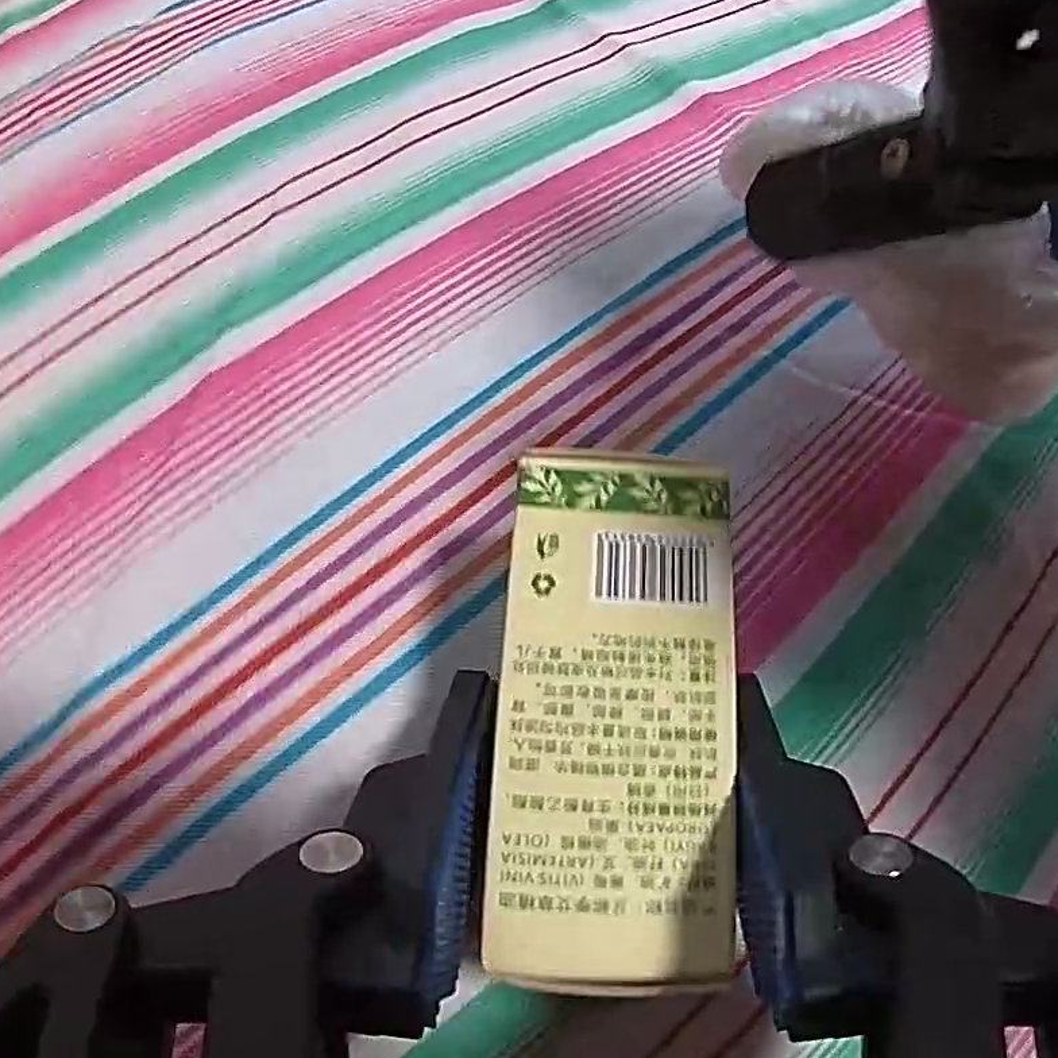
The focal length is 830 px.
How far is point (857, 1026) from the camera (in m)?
0.063
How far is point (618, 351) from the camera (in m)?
0.169
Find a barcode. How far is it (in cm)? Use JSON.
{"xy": [652, 570], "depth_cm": 10.7}
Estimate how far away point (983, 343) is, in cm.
13.3
